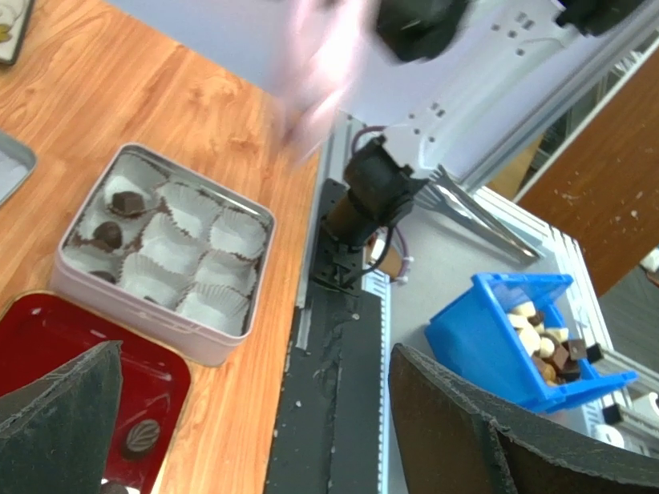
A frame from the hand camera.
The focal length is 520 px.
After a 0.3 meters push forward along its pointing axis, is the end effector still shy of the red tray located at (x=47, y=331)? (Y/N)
N
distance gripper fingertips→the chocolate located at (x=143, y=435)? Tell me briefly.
0.297 meters away.
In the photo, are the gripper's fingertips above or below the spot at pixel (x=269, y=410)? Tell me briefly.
The gripper's fingertips appear above the spot at pixel (x=269, y=410) in the photo.
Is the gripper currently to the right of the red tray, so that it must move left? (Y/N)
Y
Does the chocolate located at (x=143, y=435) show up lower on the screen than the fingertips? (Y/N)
Y.
